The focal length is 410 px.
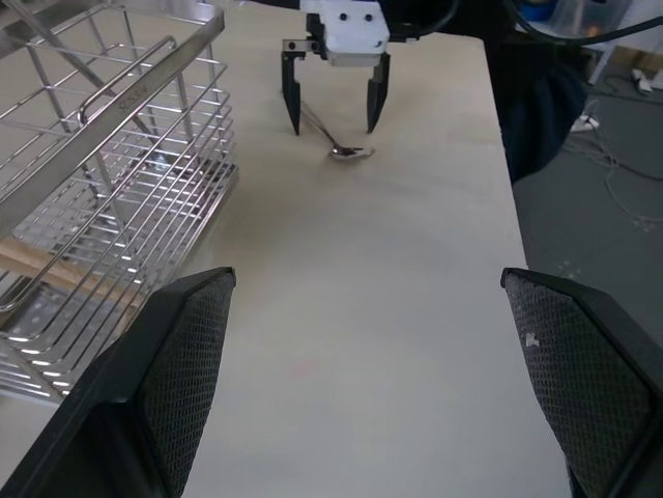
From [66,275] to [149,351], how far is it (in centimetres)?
18.8

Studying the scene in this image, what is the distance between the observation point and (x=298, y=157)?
382 mm

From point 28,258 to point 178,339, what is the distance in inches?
6.76

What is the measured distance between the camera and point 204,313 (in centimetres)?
8.1

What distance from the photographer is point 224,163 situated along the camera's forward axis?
1.083ft

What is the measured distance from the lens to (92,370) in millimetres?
62

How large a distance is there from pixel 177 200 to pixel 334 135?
7.05 inches

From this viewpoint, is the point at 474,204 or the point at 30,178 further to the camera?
the point at 474,204

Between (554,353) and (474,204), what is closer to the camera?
(554,353)

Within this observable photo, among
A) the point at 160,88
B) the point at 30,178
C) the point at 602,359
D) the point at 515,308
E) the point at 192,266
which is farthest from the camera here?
the point at 192,266

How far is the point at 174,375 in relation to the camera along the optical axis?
67mm

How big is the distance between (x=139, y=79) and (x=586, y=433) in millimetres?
207

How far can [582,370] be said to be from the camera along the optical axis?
0.071 metres

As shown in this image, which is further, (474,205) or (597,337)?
(474,205)

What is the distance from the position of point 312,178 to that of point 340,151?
0.040 meters

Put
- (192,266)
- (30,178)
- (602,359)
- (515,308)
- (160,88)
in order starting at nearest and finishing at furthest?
(602,359) → (515,308) → (30,178) → (160,88) → (192,266)

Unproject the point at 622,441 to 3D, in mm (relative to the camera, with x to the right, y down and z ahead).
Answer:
(44, 29, 62)

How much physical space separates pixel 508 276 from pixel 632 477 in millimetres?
48

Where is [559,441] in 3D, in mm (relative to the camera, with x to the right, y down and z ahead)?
(44, 37, 78)

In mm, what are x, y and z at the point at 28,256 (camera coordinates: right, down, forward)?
(-144, 3, 193)

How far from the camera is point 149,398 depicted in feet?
0.195

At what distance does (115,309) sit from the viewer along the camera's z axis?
248mm

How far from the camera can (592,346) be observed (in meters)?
0.068
